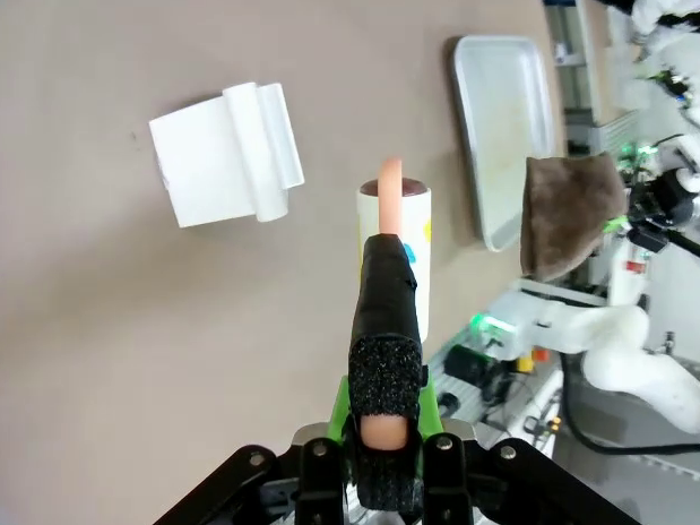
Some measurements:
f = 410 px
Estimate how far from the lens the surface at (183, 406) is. 38 centimetres
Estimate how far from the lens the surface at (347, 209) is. 48 centimetres
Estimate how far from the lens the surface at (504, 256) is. 75 centimetres
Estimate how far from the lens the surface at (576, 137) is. 214 centimetres
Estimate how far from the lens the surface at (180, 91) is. 33 centimetres
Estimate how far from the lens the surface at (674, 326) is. 304 centimetres
